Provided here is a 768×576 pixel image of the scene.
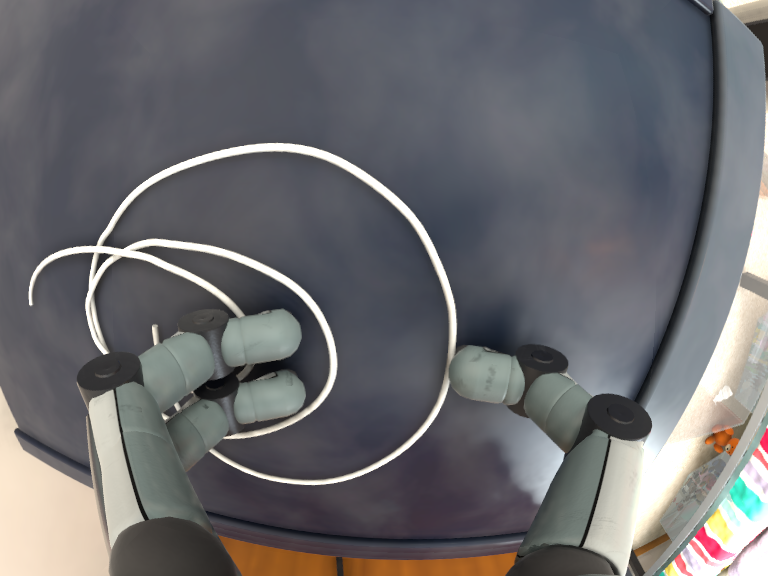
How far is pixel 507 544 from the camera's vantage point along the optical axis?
16.0cm

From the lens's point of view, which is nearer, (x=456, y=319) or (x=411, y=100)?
(x=411, y=100)

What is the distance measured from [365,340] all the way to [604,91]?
0.119 meters

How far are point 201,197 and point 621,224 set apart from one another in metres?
0.143

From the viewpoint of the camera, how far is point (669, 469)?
1.110m

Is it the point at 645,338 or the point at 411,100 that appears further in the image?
the point at 645,338

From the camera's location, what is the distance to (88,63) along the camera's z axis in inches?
2.98

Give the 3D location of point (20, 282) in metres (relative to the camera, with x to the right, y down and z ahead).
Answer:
(-0.179, -0.003, 0.103)

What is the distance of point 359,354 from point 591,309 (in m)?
0.087

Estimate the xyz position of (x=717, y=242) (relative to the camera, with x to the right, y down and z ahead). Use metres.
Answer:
(0.142, -0.019, 0.098)

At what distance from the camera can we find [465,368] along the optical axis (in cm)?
10.3

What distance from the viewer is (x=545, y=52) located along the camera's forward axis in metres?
0.083

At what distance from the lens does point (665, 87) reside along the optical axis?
0.276 feet

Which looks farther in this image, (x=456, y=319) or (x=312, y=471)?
(x=312, y=471)

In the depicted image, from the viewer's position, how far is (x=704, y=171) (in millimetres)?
94

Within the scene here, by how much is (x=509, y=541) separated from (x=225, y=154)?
238mm

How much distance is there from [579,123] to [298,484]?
184 mm

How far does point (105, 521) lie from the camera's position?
1.33 inches

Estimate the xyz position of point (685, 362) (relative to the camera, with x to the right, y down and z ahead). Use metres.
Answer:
(0.142, 0.035, 0.117)

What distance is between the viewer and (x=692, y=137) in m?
0.090

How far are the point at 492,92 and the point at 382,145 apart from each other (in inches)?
1.48
